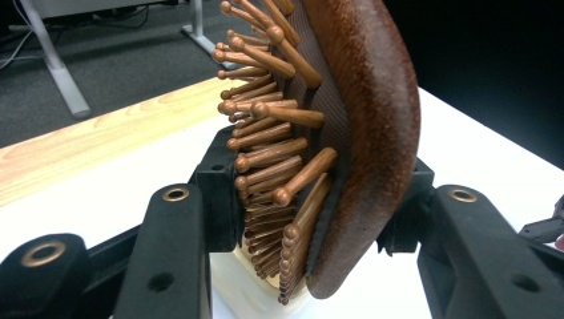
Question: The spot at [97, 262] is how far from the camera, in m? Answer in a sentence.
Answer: The spot at [97, 262] sits 0.065 meters from the camera.

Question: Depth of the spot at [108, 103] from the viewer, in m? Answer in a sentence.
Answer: In this image, the depth of the spot at [108, 103] is roughly 1.268 meters.

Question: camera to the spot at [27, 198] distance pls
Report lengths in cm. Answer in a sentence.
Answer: The spot at [27, 198] lies at roughly 26.9 centimeters from the camera.

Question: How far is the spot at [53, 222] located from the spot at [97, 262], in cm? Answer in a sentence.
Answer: A straight line from the spot at [53, 222] to the spot at [97, 262] would be 25.5 centimeters long.

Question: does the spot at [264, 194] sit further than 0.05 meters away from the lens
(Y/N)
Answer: Y.

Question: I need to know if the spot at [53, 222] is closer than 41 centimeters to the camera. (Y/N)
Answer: Y.

